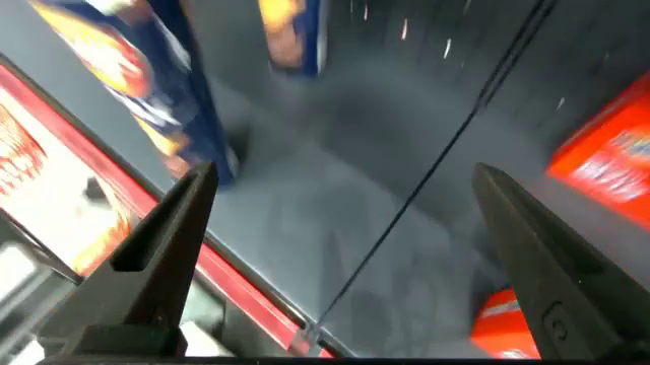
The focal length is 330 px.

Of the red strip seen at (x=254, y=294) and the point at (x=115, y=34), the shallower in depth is the point at (x=115, y=34).
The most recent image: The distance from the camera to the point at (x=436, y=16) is 33 cm.
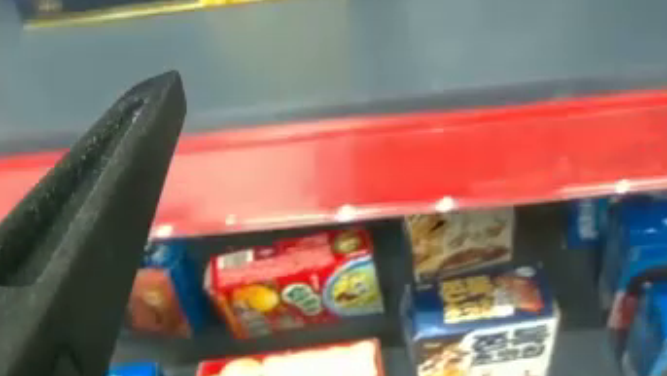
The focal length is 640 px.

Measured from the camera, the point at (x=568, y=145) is 25 cm away.
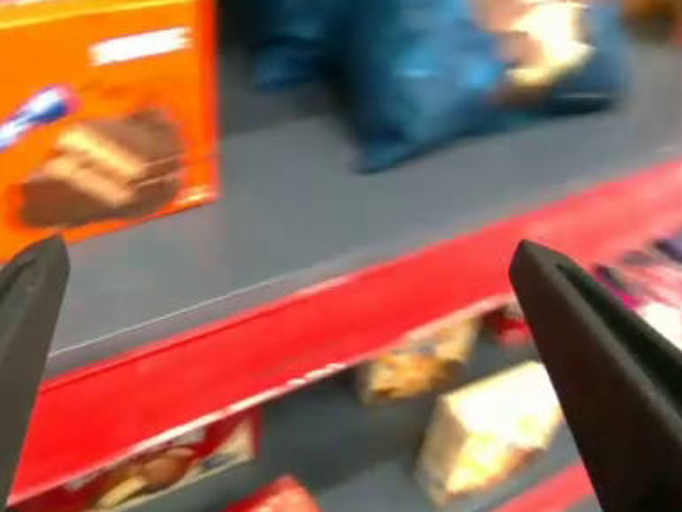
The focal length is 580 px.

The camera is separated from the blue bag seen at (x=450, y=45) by 33 cm.
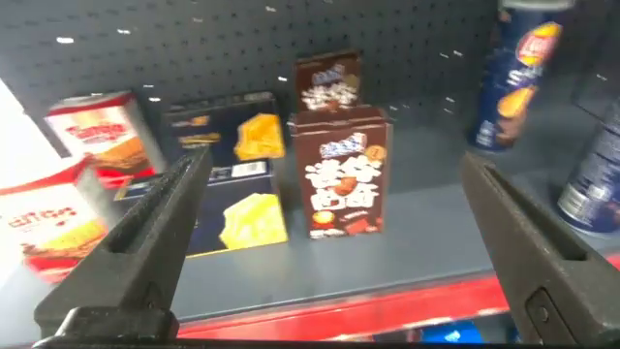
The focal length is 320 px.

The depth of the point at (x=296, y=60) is 44 cm.
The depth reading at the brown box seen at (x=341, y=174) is 33 cm.
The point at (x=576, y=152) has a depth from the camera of 47 cm.
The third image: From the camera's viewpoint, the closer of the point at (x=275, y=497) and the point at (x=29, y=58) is the point at (x=29, y=58).
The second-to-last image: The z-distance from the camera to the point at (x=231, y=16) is 49 cm.
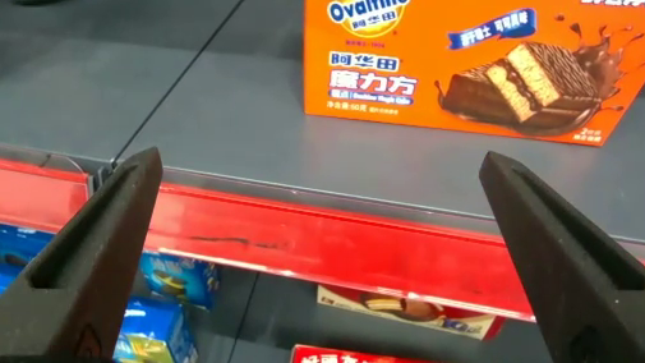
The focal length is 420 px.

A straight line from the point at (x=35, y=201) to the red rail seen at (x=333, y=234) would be 18 cm long.
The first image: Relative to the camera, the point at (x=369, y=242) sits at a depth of 29 cm.
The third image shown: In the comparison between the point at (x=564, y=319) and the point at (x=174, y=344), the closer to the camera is the point at (x=564, y=319).
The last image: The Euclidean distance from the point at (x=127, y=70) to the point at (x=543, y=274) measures 30 cm.
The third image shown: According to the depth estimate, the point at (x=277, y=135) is 38 cm from the camera.
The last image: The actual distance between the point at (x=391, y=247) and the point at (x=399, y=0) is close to 13 cm.
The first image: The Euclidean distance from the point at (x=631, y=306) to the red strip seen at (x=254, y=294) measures 25 cm.
